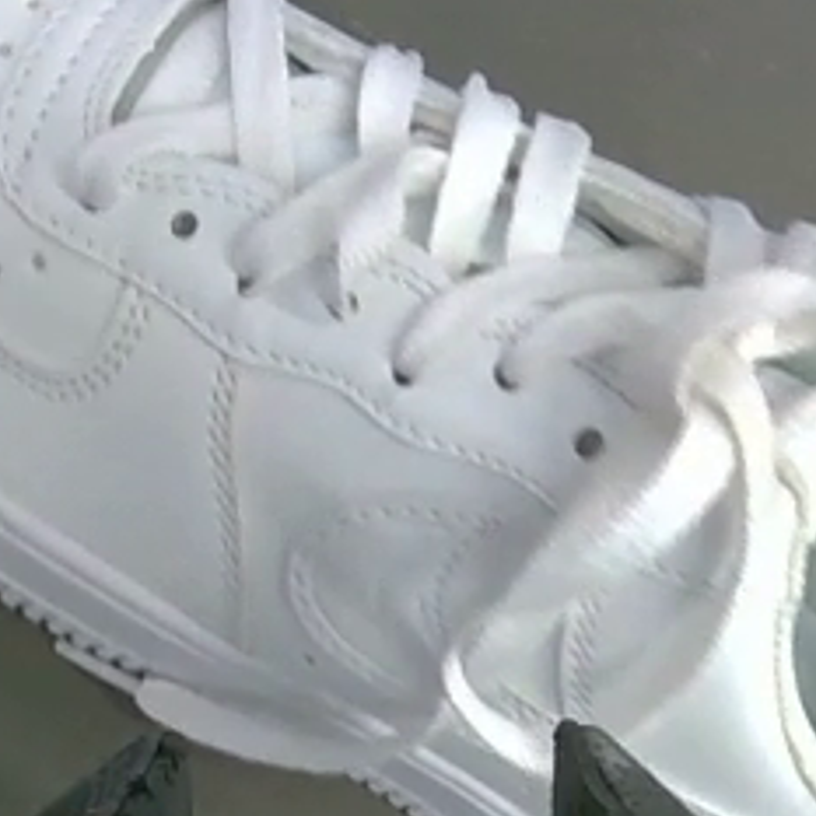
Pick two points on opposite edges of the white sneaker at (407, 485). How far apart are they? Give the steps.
Actual size ~ 11.2 cm
Opposite edges: (274, 762), (579, 131)
Size in the image = sqrt((579 - 274)**2 + (762 - 131)**2) = 701 px
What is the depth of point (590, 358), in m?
0.179
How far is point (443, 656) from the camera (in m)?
0.201
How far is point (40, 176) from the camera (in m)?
0.195
